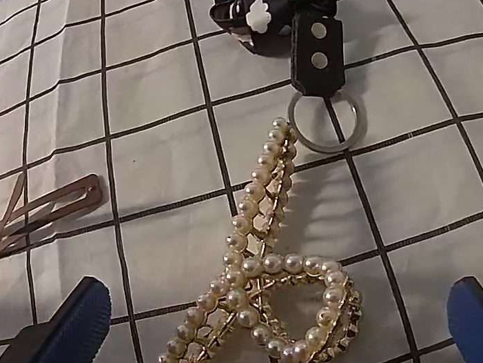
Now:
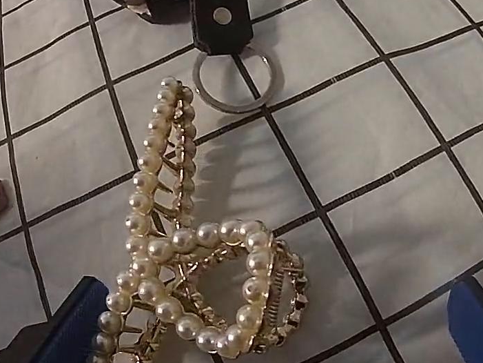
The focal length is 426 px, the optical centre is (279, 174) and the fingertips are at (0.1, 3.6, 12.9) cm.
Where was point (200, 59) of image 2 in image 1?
[295, 98]
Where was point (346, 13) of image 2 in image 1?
[429, 71]
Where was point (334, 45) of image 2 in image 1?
[414, 101]
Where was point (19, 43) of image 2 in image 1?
[122, 46]
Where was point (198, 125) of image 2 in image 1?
[295, 162]
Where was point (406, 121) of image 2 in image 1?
[467, 181]
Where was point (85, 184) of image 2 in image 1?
[178, 193]
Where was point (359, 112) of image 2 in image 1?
[427, 167]
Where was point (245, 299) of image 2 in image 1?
[316, 322]
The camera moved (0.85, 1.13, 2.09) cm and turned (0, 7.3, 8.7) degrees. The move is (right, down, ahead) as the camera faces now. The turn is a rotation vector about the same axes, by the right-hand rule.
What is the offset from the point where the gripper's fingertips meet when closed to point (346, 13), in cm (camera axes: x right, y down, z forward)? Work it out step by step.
Match in image 1: (429, 71)
Lens distortion: significant, but it mostly cancels in the depth
With the camera's turn undone = (429, 71) rotated by (0, -7.3, -8.7) degrees = (354, 58)
Shift in y = 58 - 13 = 45 px
Pixels from centre = 58 - 174 = -116 px
Depth = (focal length × move down - pixels from centre × move ahead) / shift = (426 × 1.13 - (-116) × 2.09) / 45 = (481.38 - (-242.44)) / 45 = 723.82 / 45 = 16.1 cm
Right of the camera ≈ 2.7 cm
Down from the camera ≈ -6.5 cm
From the fingertips = (right, down, depth) - fingertips = (2.7, -6.5, 16.1) - (0.1, 3.6, 12.9) = (2.6, -10.1, 3.2) cm
Between the fingers? no
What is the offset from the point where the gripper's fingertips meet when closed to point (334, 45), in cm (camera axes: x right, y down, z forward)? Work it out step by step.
Match in image 1: (414, 101)
Lens distortion: small
With the camera's turn undone = (414, 101) rotated by (0, -7.3, -8.7) degrees = (344, 88)
Shift in y = 88 - 45 = 43 px
Pixels from centre = 88 - 174 = -86 px
Depth = (focal length × move down - pixels from centre × move ahead) / shift = (426 × 1.13 - (-86) × 2.09) / 43 = (481.38 - (-179.74)) / 43 = 661.12 / 43 = 15.4 cm
Right of the camera ≈ 2.1 cm
Down from the camera ≈ -4.8 cm
From the fingertips = (right, down, depth) - fingertips = (2.1, -4.8, 15.4) - (0.1, 3.6, 12.9) = (2.0, -8.4, 2.5) cm
Between the fingers? no
